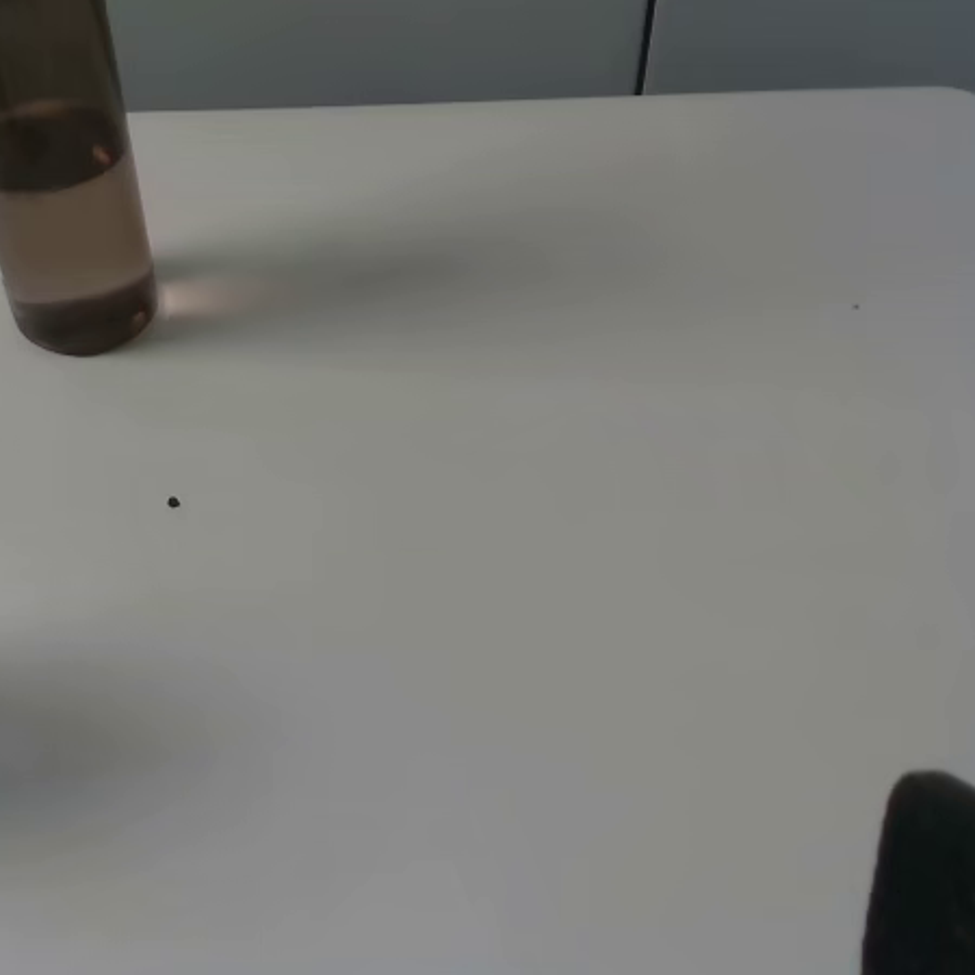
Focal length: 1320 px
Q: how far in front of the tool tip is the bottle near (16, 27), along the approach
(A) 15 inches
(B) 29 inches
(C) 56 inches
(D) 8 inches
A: A
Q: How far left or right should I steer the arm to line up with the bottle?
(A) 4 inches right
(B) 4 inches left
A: B
